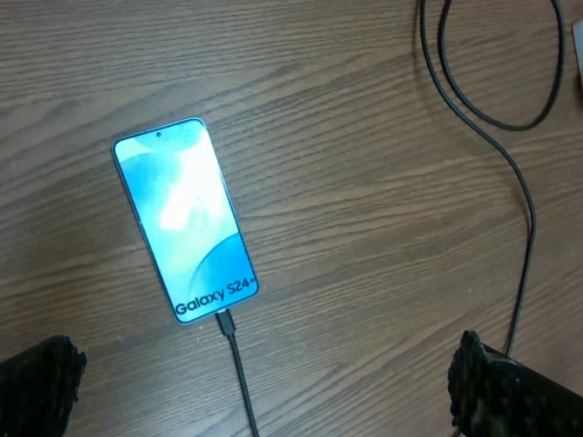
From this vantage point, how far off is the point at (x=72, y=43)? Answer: The point at (x=72, y=43) lies at roughly 28.9 centimetres from the camera.
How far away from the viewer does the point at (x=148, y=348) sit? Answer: The point at (x=148, y=348) sits 31.8 centimetres from the camera.
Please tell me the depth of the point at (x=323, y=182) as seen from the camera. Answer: The point at (x=323, y=182) lies at roughly 36.7 centimetres from the camera.
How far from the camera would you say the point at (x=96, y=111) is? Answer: Seen from the camera, the point at (x=96, y=111) lies at a depth of 29.7 centimetres.
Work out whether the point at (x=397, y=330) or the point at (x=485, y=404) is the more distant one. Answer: Measured from the camera, the farther of the point at (x=397, y=330) and the point at (x=485, y=404) is the point at (x=397, y=330).
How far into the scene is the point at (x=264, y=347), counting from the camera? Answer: In this image, the depth of the point at (x=264, y=347) is roughly 35.3 centimetres.
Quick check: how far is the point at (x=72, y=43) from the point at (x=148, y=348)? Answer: Going straight from the point at (x=72, y=43) to the point at (x=148, y=348) covers 24.7 centimetres.
